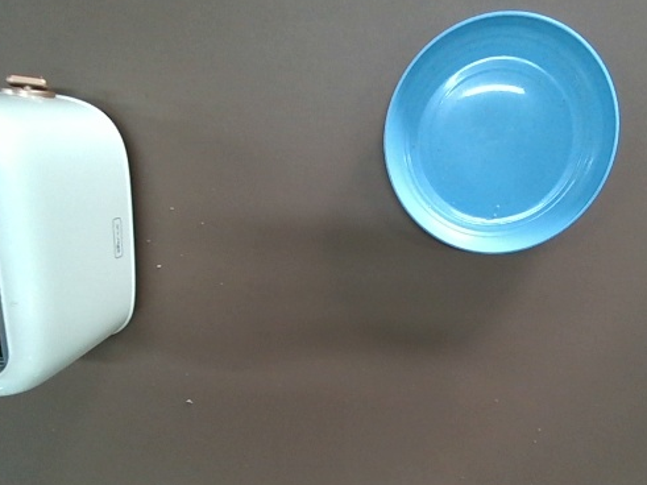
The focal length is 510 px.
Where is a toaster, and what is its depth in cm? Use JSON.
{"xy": [36, 228], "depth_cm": 36.0}
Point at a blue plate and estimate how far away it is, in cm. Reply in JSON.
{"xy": [505, 117], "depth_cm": 44.8}
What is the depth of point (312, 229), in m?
0.499
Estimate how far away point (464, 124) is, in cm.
45.3
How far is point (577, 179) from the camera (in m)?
0.453
